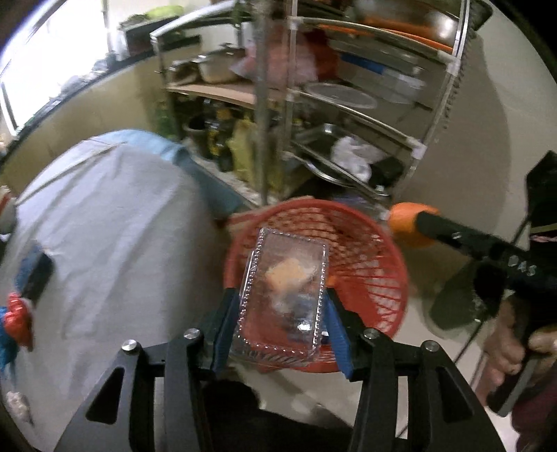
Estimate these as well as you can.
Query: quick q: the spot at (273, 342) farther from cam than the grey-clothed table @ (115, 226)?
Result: no
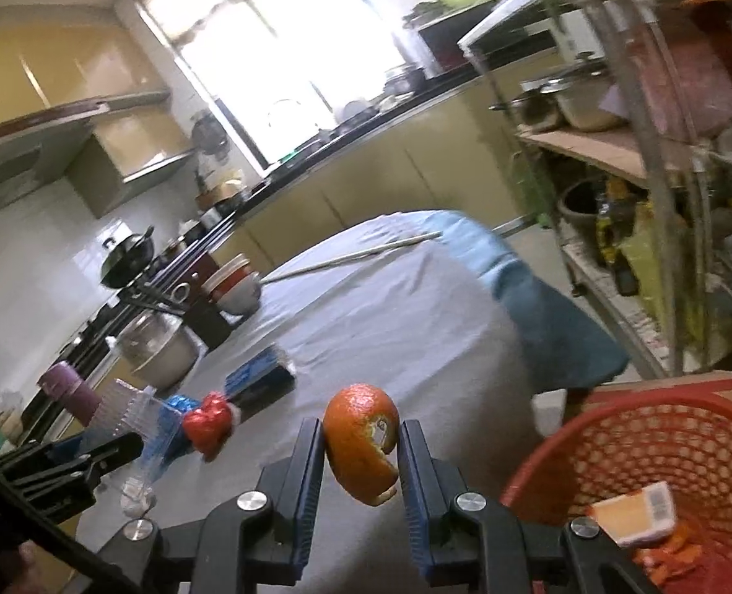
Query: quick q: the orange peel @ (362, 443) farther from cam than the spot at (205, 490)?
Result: no
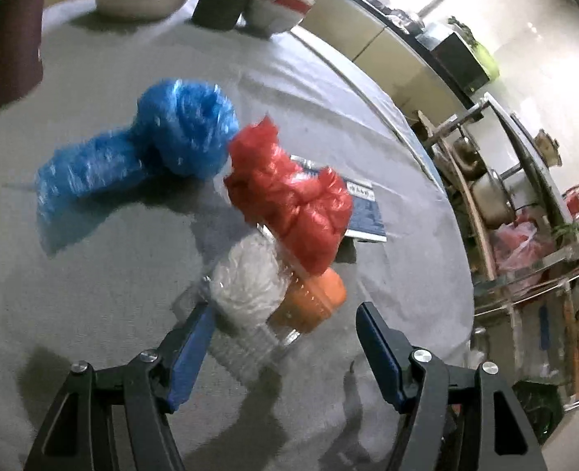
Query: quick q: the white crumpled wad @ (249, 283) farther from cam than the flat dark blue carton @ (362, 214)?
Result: no
